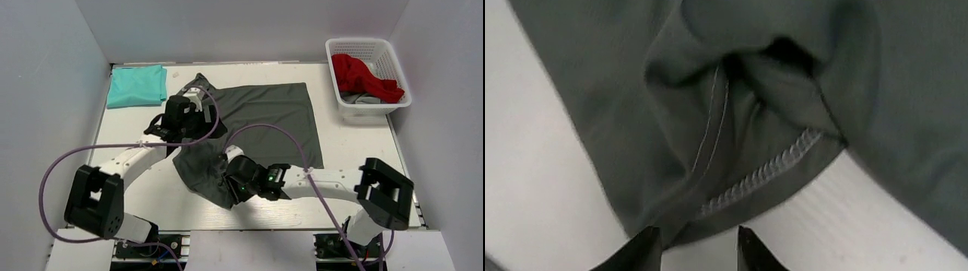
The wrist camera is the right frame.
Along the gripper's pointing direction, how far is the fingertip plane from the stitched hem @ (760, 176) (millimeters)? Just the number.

31

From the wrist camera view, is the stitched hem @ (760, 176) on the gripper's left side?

No.

